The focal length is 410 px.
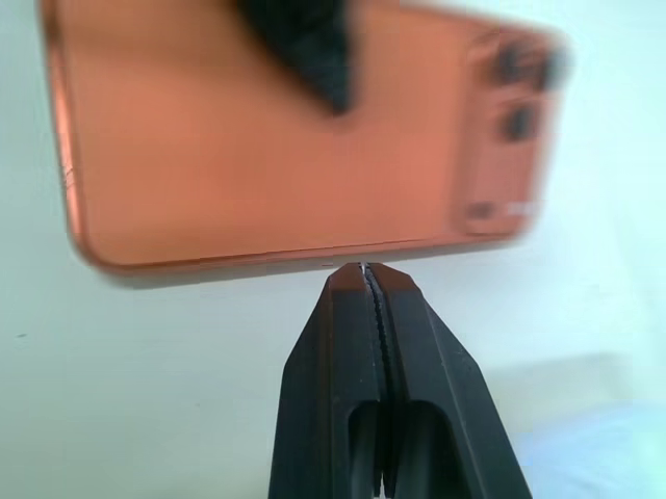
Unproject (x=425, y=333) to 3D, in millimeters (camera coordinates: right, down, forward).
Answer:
(16, 14, 69)

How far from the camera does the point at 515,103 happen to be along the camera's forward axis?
227mm

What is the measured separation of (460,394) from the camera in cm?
6.1

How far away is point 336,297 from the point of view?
0.075 meters

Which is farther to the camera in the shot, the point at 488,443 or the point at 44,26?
the point at 44,26

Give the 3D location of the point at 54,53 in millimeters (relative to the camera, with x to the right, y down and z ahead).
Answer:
(-87, -62, 129)

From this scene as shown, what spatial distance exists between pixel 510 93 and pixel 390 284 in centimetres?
19.6

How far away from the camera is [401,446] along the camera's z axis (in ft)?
0.202

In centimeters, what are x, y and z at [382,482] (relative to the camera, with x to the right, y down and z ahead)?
(0.9, 3.7, 6.5)

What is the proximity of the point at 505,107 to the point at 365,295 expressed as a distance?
19.2 centimetres

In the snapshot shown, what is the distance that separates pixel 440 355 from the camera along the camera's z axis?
0.217 feet

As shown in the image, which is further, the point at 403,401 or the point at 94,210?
the point at 94,210

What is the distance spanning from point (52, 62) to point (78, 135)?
0.026m

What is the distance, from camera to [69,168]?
125mm

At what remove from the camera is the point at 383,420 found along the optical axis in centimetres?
6.0

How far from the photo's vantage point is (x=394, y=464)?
2.50 inches

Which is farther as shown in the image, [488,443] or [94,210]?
[94,210]

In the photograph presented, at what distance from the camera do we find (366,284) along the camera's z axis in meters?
0.082
